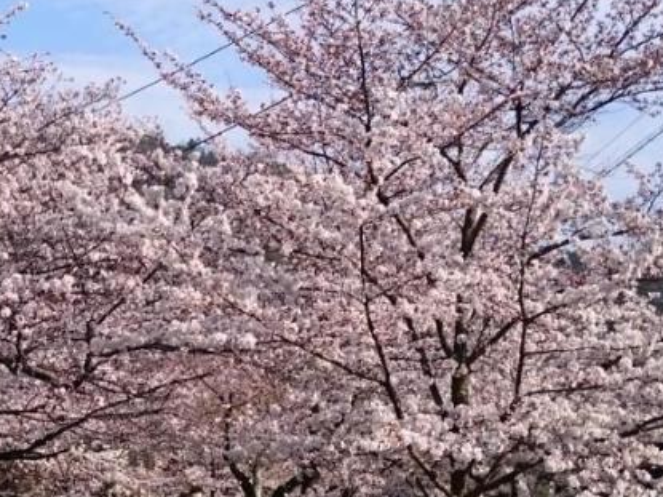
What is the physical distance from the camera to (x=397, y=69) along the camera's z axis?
11.8 metres

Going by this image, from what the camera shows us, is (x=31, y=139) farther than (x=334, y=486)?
No

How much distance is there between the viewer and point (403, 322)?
1060 cm

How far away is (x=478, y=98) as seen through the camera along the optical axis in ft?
38.1

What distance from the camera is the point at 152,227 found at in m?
9.78

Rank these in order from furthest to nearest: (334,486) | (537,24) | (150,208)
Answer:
(334,486) > (537,24) > (150,208)

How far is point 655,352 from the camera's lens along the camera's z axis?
11.2 m

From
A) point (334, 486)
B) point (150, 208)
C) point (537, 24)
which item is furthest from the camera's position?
point (334, 486)

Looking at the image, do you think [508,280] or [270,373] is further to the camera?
[270,373]

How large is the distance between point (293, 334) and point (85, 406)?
2.72m

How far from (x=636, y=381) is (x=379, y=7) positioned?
134 inches

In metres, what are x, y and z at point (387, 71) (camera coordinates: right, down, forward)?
(0.41, -1.38, 11.59)

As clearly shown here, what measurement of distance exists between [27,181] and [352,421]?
345cm

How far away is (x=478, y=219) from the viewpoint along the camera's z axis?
11.1 metres

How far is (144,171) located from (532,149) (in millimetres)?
4162

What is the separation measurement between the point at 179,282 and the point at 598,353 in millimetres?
3261

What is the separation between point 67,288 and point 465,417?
304 cm

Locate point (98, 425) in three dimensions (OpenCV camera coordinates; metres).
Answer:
(-2.11, 1.61, 12.91)

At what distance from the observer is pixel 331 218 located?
10049 millimetres

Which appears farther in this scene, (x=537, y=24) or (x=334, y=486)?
(x=334, y=486)

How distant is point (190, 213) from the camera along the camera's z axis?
11.2 m

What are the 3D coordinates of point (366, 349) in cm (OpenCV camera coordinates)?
(24, 73, 1062)

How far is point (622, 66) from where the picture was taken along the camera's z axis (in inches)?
464
